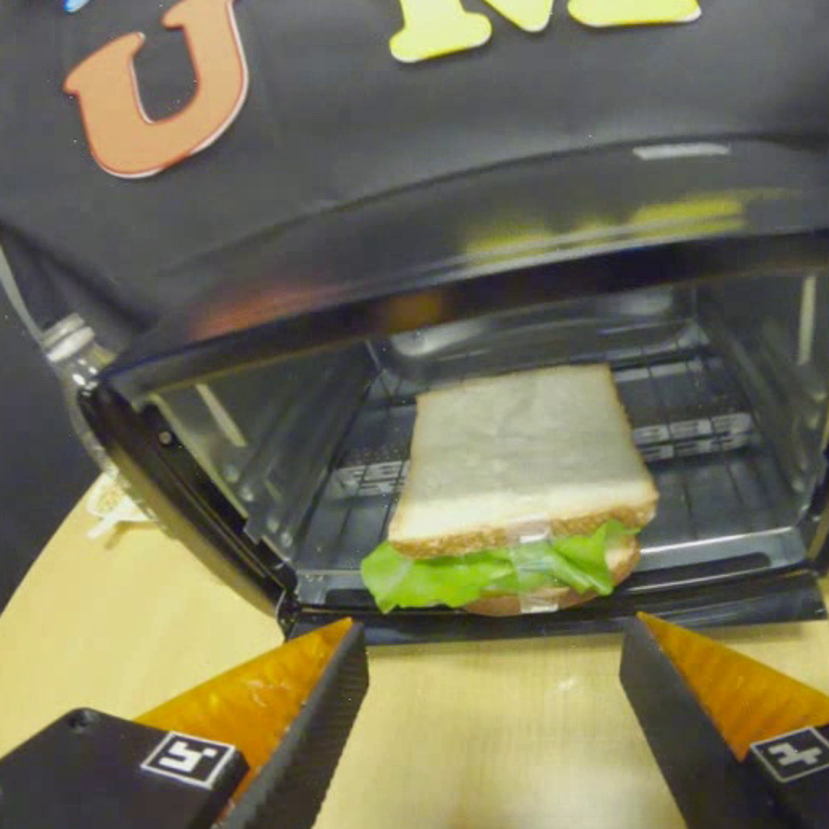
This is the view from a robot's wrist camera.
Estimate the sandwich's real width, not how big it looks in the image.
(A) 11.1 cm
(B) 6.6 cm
A
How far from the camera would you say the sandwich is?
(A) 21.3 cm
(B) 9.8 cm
A
